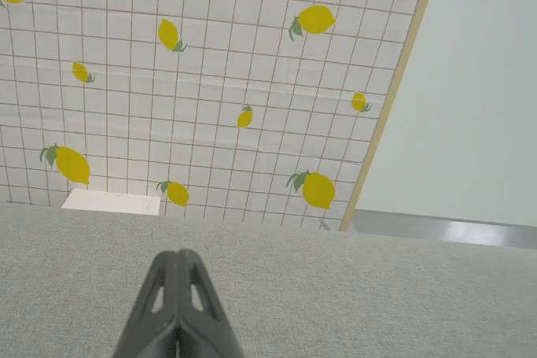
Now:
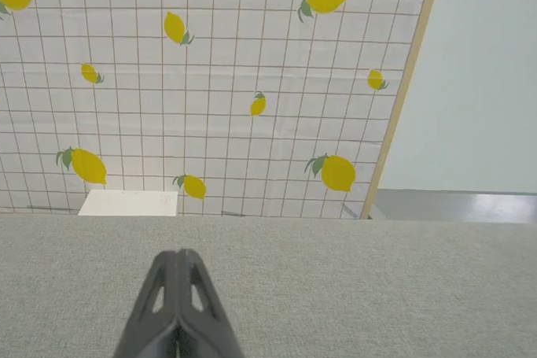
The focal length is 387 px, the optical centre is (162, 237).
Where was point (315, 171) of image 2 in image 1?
[296, 186]
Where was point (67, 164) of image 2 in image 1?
[51, 161]
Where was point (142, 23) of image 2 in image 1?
[137, 28]
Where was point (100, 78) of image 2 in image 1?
[91, 77]
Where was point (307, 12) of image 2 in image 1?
[298, 31]
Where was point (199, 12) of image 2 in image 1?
[193, 22]
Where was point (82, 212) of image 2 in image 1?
[63, 207]
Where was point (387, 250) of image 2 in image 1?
[360, 259]
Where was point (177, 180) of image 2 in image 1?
[160, 185]
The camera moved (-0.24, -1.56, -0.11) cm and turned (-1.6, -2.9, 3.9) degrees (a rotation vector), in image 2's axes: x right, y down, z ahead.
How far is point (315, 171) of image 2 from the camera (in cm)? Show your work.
Same point in image 1: (296, 186)
Lens distortion: small
With the camera's turn undone = (296, 186) rotated by (1.6, 2.9, -3.9) degrees = (315, 164)
Shift in y = 164 - 171 = -7 px, too small to triangulate
Depth by eye ~ 91.9 cm
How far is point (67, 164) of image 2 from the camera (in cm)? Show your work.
Same point in image 1: (51, 161)
Lens distortion: small
With the camera's turn undone = (51, 161) rotated by (1.6, 2.9, -3.9) degrees = (66, 158)
Shift in y = 158 - 164 = -6 px, too small to triangulate
Depth by eye ~ 95.7 cm
